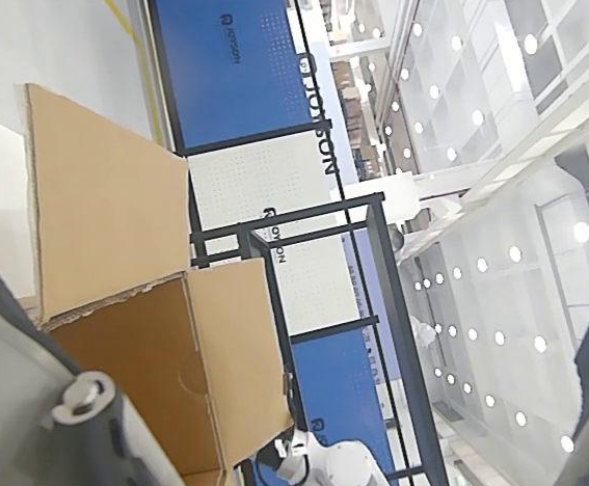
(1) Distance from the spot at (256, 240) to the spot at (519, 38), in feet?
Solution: 17
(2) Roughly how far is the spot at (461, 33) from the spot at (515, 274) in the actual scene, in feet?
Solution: 10
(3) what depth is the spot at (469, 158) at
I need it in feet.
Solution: 20
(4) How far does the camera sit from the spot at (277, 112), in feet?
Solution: 11
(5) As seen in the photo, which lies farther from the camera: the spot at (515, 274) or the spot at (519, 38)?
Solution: spot at (515, 274)
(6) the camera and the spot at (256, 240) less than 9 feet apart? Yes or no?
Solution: Yes
